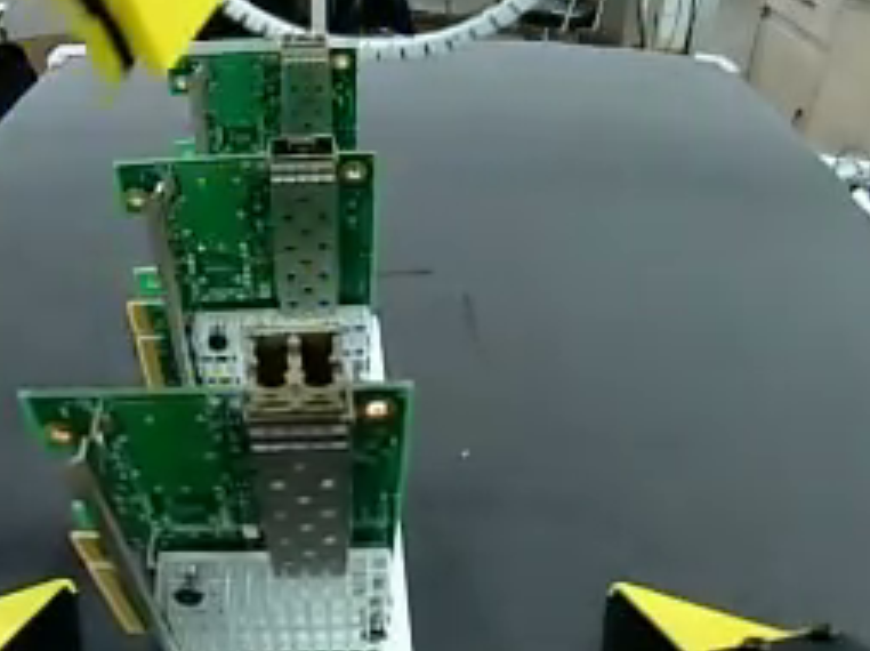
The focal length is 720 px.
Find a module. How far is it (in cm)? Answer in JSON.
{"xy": [217, 522], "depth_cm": 13.4}
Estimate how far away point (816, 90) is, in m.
1.58
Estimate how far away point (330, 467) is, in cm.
11.3
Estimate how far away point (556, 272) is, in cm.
38.1
